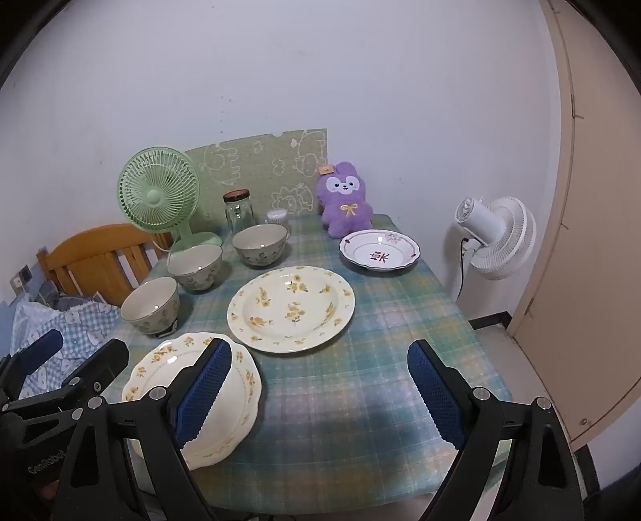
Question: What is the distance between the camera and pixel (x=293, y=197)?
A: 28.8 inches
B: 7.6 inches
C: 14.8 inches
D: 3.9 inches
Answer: A: 28.8 inches

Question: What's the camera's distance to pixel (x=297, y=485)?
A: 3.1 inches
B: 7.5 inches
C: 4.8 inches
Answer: B: 7.5 inches

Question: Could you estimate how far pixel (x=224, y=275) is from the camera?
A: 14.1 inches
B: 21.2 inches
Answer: B: 21.2 inches

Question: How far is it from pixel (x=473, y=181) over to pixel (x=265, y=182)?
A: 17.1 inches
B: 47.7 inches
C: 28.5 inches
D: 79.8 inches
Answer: C: 28.5 inches

